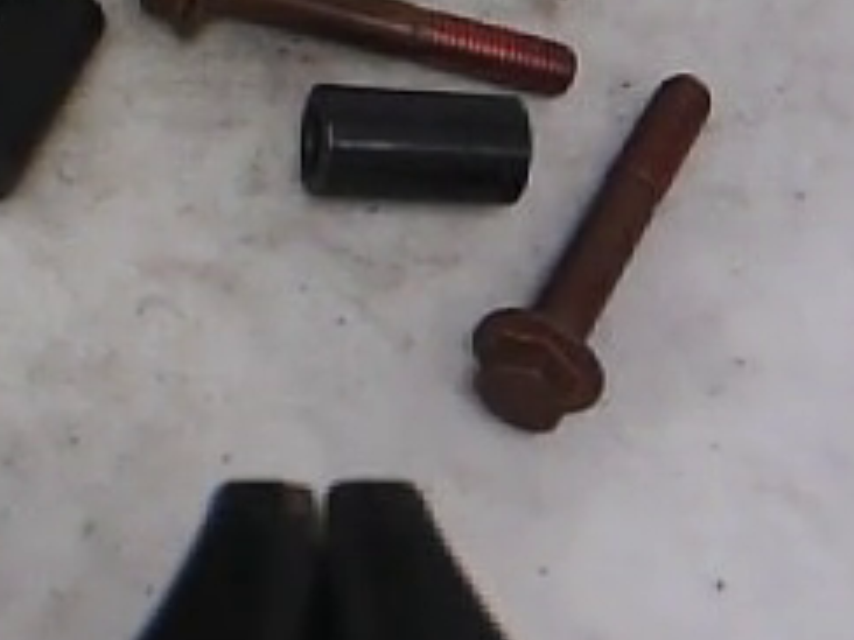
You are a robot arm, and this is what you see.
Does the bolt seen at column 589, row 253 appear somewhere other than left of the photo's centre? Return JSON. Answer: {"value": "yes"}
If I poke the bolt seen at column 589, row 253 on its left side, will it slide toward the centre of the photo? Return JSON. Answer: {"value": "no"}
